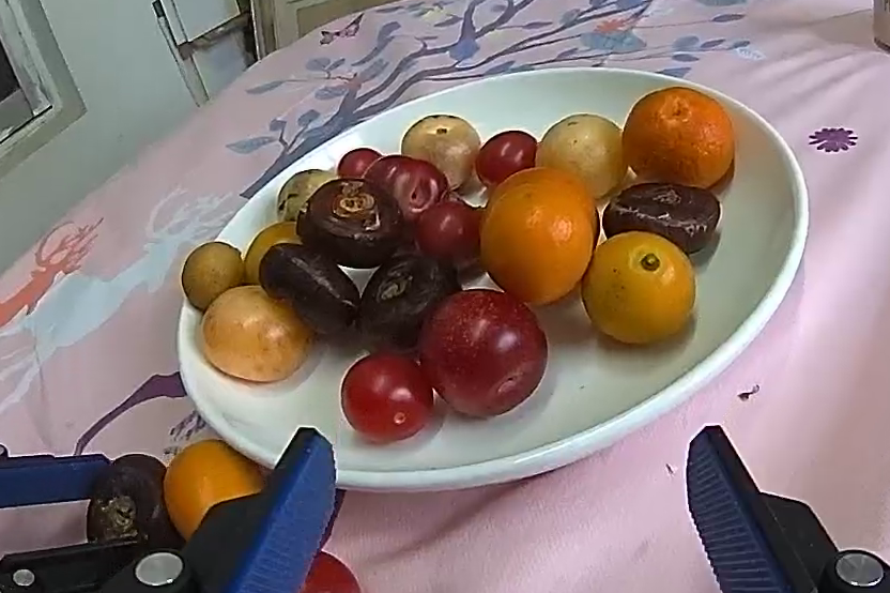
<question>What does the red tomato at (482, 340) measure across?</question>
<answer>0.036 m.</answer>
<question>Looking at this photo, what's the depth of the plate?</question>
<answer>0.206 m.</answer>
